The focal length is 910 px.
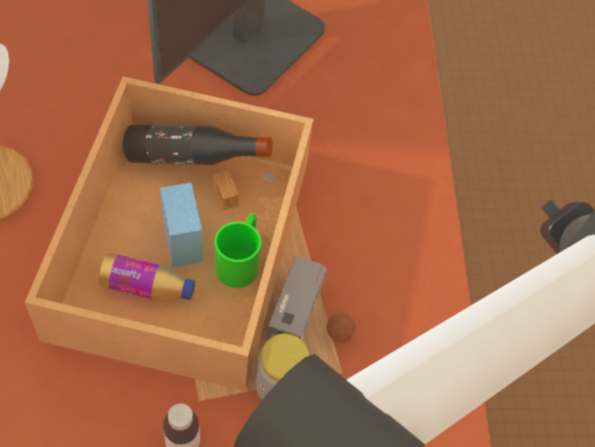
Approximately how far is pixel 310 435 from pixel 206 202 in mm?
871

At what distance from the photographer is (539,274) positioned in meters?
0.780

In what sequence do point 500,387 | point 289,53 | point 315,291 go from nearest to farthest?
1. point 500,387
2. point 315,291
3. point 289,53

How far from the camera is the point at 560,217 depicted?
103.5cm

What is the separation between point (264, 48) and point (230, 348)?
630mm

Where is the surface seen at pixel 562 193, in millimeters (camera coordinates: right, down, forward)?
(727, -83, 2508)

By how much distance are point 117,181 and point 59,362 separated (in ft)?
1.022

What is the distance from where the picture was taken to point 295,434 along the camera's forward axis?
59.0 centimetres

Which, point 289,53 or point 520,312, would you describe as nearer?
point 520,312

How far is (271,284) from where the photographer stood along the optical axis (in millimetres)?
1292

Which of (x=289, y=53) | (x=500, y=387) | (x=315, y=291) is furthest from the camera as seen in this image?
(x=289, y=53)

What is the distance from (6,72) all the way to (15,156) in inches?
5.62

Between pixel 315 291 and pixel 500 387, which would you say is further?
pixel 315 291

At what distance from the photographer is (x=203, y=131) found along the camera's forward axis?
138.1cm

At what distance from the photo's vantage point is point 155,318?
4.323 ft

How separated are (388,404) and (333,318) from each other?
0.676 meters

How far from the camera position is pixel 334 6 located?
167.9 cm

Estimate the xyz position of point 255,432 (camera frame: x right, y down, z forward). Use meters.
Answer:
(-0.028, 0.137, 0.600)

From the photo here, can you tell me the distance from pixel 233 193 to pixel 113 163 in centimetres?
19.6

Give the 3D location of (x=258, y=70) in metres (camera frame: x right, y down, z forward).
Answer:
(-0.066, -0.263, 1.572)

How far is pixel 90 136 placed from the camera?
58.42 inches

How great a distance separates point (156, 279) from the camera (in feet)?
4.250
